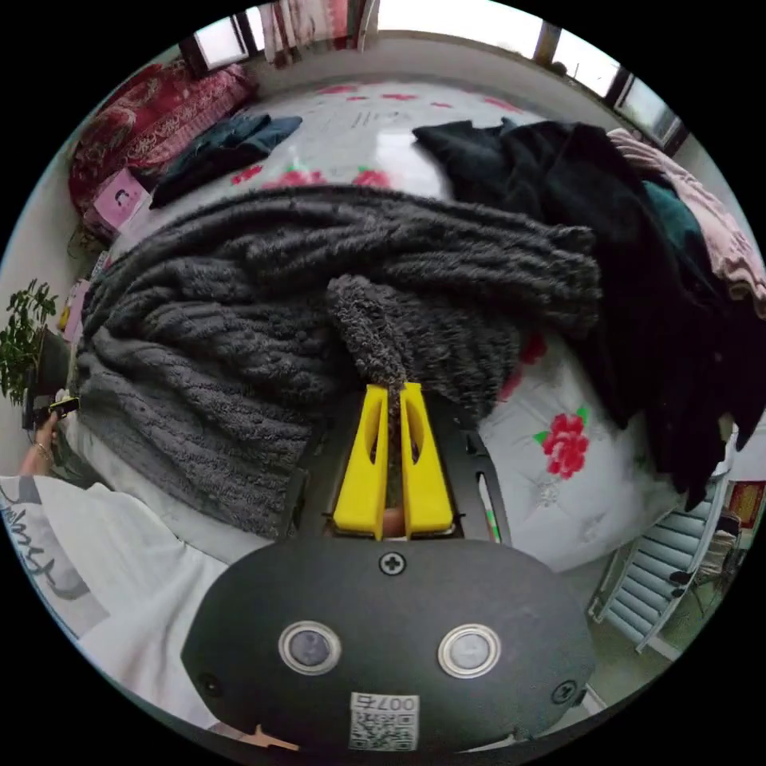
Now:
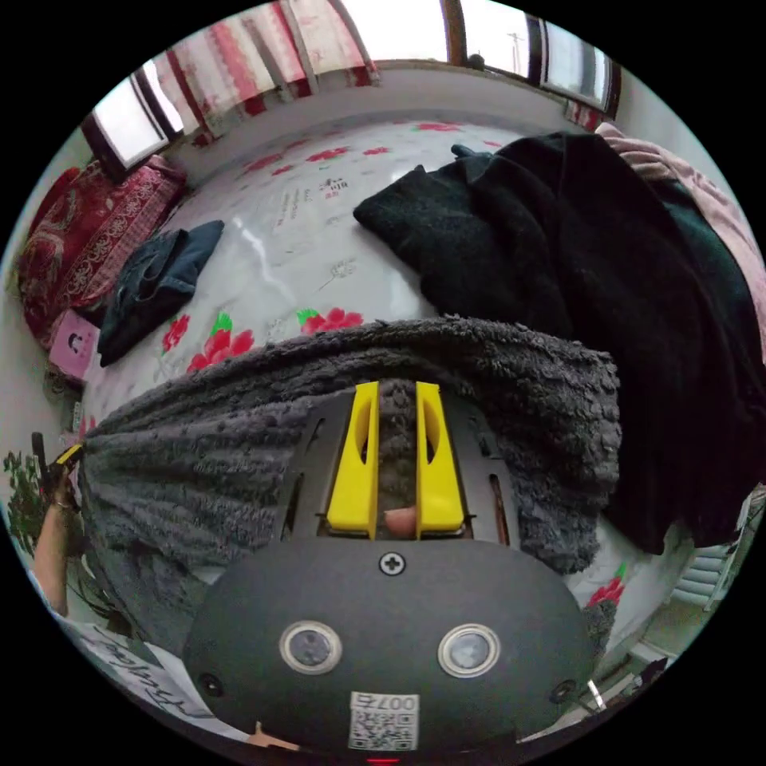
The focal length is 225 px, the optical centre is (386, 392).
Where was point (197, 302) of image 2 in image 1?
[271, 159]
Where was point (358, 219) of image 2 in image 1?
[414, 134]
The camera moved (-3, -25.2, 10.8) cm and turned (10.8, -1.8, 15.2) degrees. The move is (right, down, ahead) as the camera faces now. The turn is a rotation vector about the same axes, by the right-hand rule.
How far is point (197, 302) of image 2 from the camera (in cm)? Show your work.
In image 1: (271, 159)
Lens distortion: too large to triangulate
Depth ~ 35.8 cm
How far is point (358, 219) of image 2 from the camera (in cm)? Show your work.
In image 1: (414, 134)
Lens distortion: too large to triangulate
Depth ~ 33.7 cm
